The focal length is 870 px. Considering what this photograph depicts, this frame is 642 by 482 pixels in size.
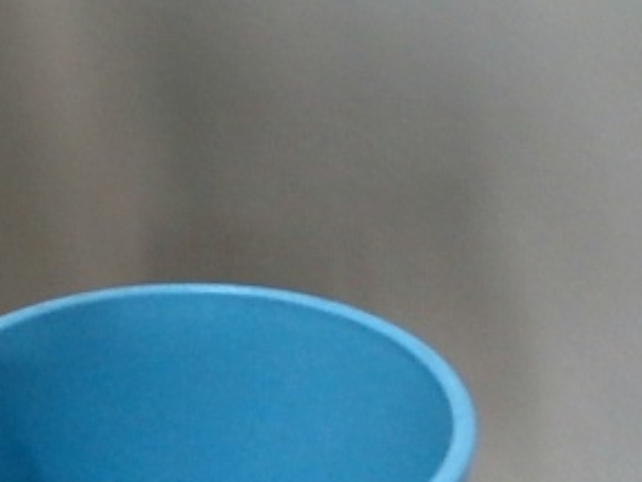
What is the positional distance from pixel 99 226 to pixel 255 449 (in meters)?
0.155

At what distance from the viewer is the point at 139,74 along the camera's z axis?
285 millimetres

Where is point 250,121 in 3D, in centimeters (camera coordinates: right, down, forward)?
(-2.3, -3.8, 27.9)

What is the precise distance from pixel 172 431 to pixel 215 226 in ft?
0.445

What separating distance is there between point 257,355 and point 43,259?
0.164 meters

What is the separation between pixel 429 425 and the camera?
128mm

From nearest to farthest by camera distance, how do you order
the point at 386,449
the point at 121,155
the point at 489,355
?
1. the point at 386,449
2. the point at 489,355
3. the point at 121,155

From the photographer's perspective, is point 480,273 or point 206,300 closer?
point 206,300

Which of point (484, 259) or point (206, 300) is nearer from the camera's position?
point (206, 300)

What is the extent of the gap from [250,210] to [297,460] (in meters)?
0.139

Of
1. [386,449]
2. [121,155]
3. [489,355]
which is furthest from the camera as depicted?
[121,155]

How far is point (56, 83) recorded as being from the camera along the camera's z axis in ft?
0.953

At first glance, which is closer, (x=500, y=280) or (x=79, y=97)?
(x=500, y=280)

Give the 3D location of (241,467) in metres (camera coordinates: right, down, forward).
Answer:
(-0.014, 0.041, 0.151)

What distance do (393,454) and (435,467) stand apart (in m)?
0.013

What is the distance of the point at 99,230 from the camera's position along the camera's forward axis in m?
0.285

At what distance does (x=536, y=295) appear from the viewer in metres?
0.260

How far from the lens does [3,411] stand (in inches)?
5.15

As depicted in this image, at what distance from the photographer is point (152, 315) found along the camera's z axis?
146 millimetres

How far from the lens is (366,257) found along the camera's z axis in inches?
10.62

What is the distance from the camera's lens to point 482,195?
266 mm

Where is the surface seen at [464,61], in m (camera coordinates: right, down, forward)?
(0.043, -0.054, 0.268)

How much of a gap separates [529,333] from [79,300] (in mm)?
158
